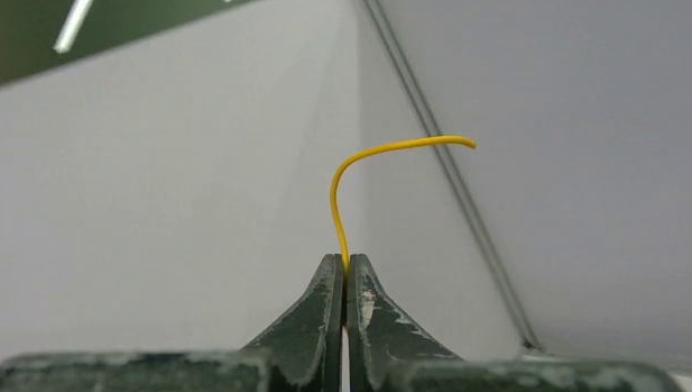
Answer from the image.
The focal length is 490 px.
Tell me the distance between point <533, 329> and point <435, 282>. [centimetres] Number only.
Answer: 33.8
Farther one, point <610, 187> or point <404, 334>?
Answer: point <610, 187>
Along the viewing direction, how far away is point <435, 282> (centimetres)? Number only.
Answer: 100.5
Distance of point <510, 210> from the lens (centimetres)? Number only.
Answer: 102.7
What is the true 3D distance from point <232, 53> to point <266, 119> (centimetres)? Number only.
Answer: 11.5
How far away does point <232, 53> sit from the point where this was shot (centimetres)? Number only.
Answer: 77.0
